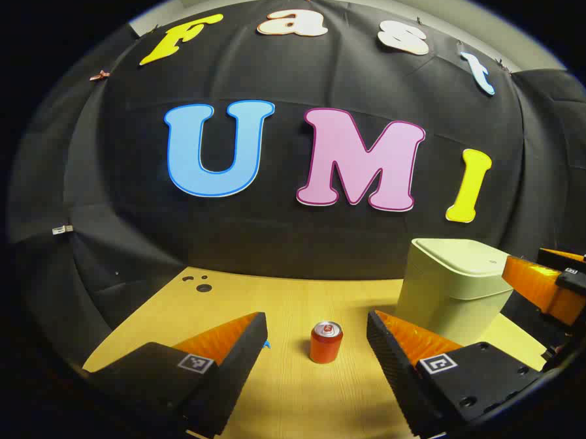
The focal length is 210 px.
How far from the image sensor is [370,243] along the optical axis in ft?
2.07

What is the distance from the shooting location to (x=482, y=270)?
0.648 feet

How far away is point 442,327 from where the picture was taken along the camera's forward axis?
0.22 metres

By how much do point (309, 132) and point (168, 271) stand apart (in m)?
0.74

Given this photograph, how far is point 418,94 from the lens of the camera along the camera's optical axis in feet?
1.51

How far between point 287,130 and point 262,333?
55.1 cm

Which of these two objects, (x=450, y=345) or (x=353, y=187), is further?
(x=353, y=187)

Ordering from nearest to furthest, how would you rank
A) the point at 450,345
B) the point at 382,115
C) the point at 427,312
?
1. the point at 450,345
2. the point at 427,312
3. the point at 382,115

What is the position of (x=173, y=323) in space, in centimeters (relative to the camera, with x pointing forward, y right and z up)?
(41.9, -32.3, -30.2)

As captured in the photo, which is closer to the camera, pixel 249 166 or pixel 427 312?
pixel 427 312

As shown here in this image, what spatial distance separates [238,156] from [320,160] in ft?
0.77

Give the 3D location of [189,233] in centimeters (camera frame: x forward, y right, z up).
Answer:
(64.5, -35.0, -5.3)

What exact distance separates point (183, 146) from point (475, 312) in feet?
2.69

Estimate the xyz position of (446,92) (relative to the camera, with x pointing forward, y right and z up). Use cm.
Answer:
(42.5, 49.2, 49.3)

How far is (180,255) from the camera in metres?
0.68

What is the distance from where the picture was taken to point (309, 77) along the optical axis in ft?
1.57

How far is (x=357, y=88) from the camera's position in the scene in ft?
1.58

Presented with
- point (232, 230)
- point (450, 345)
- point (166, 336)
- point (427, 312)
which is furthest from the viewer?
point (232, 230)

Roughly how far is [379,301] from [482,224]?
0.53 m

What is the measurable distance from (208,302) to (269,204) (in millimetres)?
382

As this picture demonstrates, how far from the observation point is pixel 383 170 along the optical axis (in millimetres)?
548

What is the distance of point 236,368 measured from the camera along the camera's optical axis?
0.09 meters

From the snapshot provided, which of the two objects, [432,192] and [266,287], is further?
[266,287]
